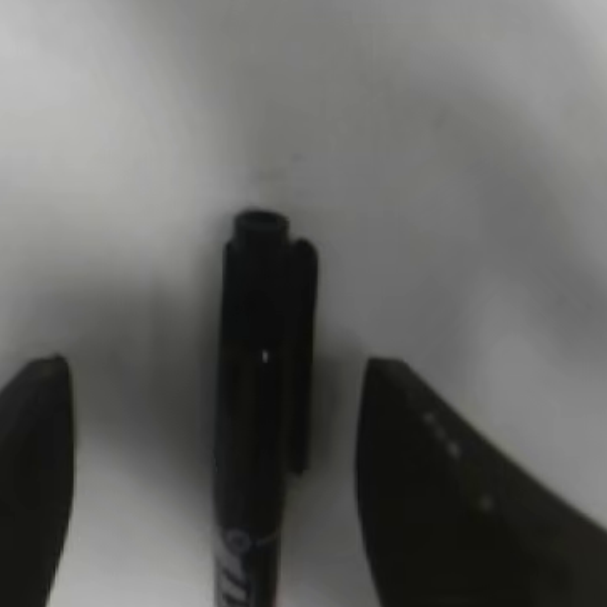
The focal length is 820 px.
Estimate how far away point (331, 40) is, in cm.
11.1
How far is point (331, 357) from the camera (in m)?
0.127
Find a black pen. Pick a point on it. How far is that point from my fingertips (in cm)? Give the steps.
Where the fingertips would meet: at (218, 426), depth ≈ 12.0 cm
Black pen: at (271, 270), depth ≈ 11.7 cm
Ahead = object depth - fingertip depth = 11.7 - 12.0 = -0.3 cm
Right of the fingertips ≈ 0.8 cm
Down from the fingertips ≈ -2.3 cm
Total distance = √(ahead² + right² + down²) = √((-0.3)² + 0.8² + (-2.3)²) = 2.5 cm
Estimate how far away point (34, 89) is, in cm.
11.6
